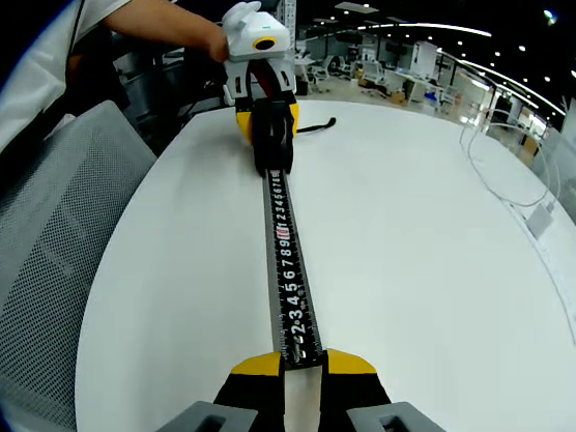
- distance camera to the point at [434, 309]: 13.3 centimetres
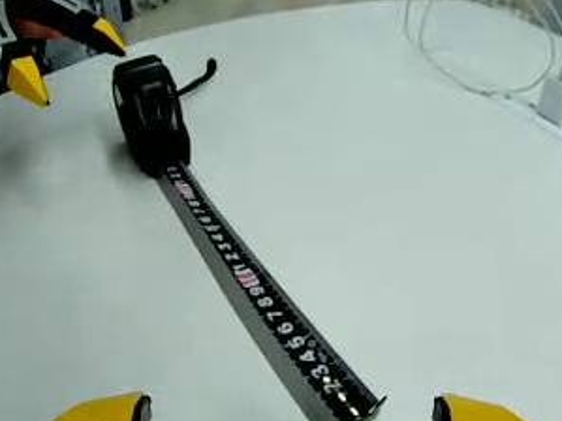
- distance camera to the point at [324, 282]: 23.1 centimetres
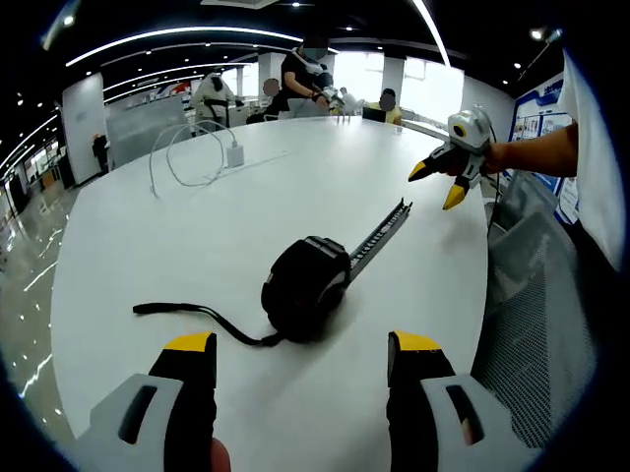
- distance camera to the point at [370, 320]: 20.7 centimetres
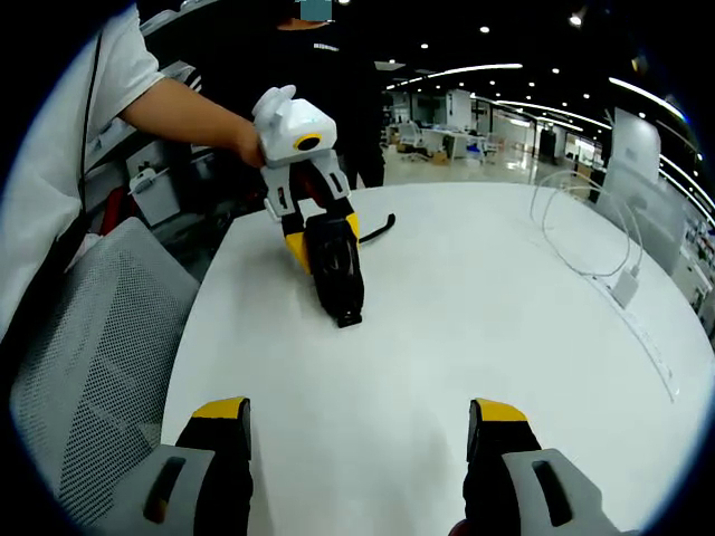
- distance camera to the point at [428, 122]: 449.9 centimetres
